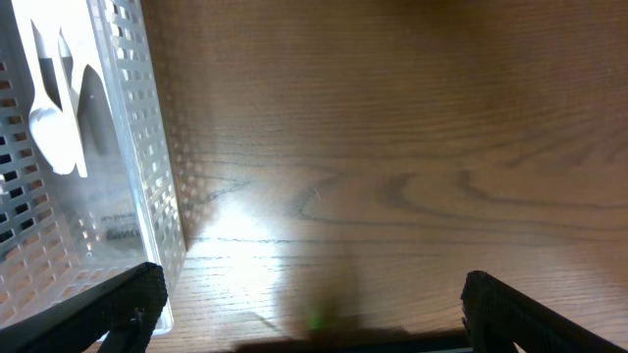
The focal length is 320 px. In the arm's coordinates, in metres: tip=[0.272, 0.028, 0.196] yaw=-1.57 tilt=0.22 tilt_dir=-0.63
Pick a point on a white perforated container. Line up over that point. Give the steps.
White perforated container: at (92, 225)
Spot straight below the gripper: (282, 157)
Error right in the image ≈ -0.177 m
Error up in the image ≈ -0.061 m
Image right, in the arm's axes = (cos(yaw), sin(yaw)) = (cos(-1.57), sin(-1.57)) = (0.001, -1.000)
Image up, in the arm's axes = (-sin(yaw), cos(yaw)) = (1.000, 0.001)
Move = error right * image right + error up * image up = -0.177 * (0.001, -1.000) + (-0.061) * (1.000, 0.001) = (-0.061, 0.177) m
Goal = tip + move = (0.272, 0.028) + (-0.061, 0.177) = (0.211, 0.205) m
Distance to move = sqrt((-0.061)^2 + 0.177^2) = 0.187 m
Lined up to begin with (within 0.02 m)? 0.187 >= 0.02, so no
